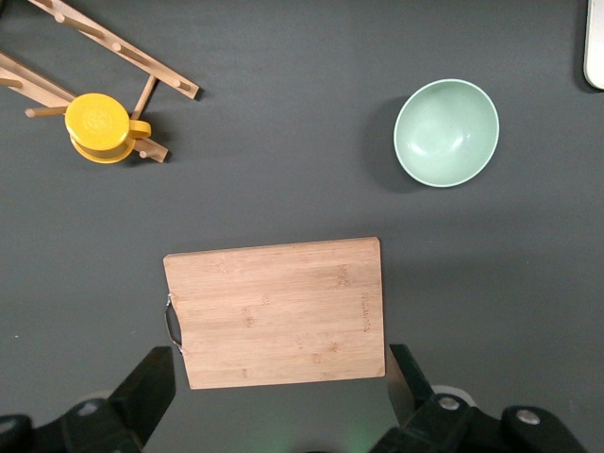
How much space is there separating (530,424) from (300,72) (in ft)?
1.621

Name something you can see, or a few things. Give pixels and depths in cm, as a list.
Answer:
- board (276, 312): 58.0 cm

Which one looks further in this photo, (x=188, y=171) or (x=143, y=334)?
(x=143, y=334)

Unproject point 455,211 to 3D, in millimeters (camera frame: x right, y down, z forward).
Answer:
(227, -28, 549)

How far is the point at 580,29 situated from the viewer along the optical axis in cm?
48.6

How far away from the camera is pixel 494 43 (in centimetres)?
49.1

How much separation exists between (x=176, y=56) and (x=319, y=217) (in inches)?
11.85

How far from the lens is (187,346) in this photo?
0.599 meters

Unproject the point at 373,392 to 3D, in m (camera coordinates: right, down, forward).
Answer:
(0.118, 0.280, 0.630)

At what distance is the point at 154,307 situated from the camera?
1.956ft

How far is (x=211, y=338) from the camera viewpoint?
0.594m

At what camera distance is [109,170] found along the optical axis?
54.0 centimetres

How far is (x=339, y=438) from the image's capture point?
65.5 cm

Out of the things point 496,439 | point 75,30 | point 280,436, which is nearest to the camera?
point 496,439

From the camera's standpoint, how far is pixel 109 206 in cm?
55.4

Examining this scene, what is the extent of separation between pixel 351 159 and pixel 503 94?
228 mm

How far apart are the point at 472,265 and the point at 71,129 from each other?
57.6cm
